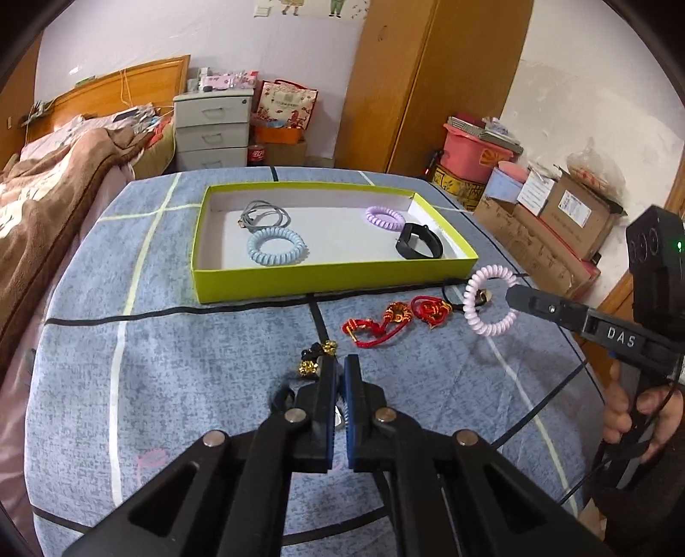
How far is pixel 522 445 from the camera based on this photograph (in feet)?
0.47

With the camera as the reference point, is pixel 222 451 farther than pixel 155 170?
No

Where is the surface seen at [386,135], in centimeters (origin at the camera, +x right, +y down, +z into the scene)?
(21.3, -71.1, 101.0)

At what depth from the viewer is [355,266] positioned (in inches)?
8.03

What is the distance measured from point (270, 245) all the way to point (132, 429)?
0.20 meters

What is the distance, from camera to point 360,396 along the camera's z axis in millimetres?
90

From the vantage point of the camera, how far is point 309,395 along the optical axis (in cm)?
9.2

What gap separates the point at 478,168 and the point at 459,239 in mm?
918

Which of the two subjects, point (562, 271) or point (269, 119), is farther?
point (269, 119)

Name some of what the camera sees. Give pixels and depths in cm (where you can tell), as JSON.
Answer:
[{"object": "bench", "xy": [171, 364], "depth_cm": 14.4}, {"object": "blue coil", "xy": [277, 247], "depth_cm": 24.5}, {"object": "green tray", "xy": [334, 274], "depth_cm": 20.4}, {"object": "gold-and-black trinket", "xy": [319, 358]}]

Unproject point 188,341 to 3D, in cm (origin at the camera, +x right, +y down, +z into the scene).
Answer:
(-10.4, 3.2, 15.9)

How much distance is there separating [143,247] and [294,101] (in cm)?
149.7

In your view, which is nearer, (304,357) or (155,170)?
(304,357)

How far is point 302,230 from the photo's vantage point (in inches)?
10.71

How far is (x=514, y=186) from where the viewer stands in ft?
2.60

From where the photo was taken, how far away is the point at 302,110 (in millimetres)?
1287

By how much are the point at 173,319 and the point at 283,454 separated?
0.497 ft

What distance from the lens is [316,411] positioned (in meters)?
0.08
